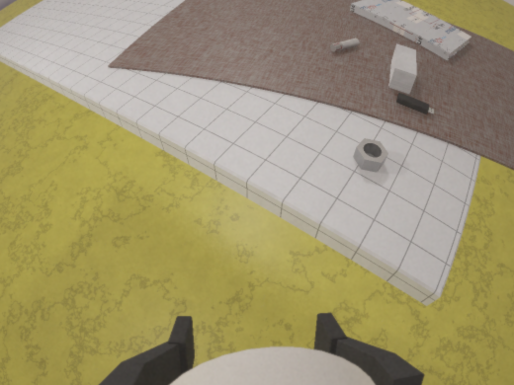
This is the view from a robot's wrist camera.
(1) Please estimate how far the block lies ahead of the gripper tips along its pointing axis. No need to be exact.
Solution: Moving straight along its axis, the tool tip reaches the level of the block after 175 millimetres.
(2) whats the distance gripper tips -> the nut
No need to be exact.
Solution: The nut is located 202 millimetres from the end effector's fingertips.
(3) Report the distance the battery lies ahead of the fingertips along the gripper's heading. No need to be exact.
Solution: The approach depth from the fingertips to the battery is about 242 millimetres.
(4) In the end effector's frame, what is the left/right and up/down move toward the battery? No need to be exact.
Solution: In its own frame, the gripper should go toward the battery by 128 millimetres to the right and 241 millimetres up.
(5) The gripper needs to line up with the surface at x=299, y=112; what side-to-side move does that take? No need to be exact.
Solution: Relative to the jaws, the side-to-side position of the surface at x=299, y=112 is 55 millimetres to the right.
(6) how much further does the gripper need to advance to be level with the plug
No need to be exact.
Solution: Counting only the direction the gripper points, the plug is ahead of the jaw tips by 168 millimetres.
